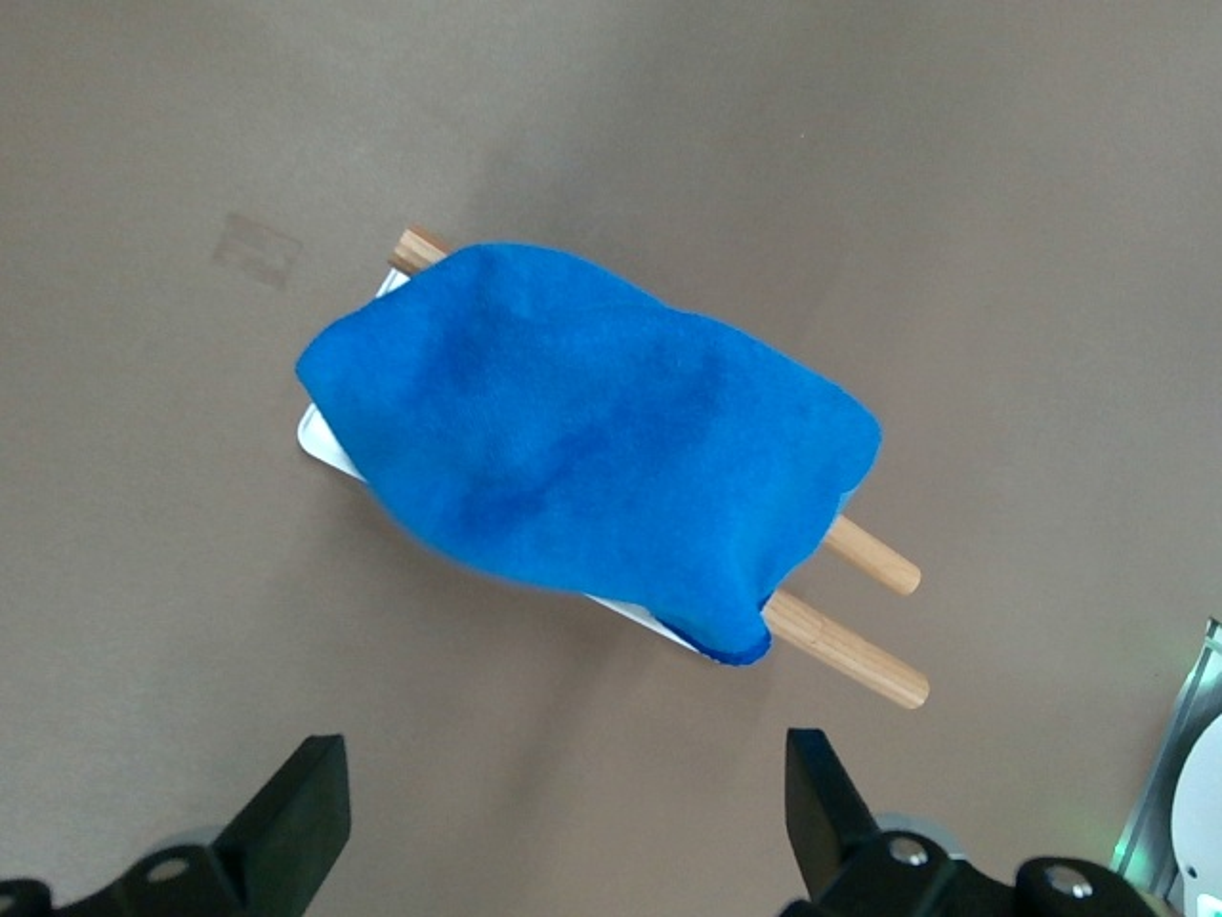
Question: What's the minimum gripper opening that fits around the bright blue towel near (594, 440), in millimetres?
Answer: roughly 93 mm

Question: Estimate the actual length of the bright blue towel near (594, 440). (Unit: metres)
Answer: roughly 0.153 m

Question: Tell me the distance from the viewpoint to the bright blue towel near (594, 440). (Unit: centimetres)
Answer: roughly 20.4 cm

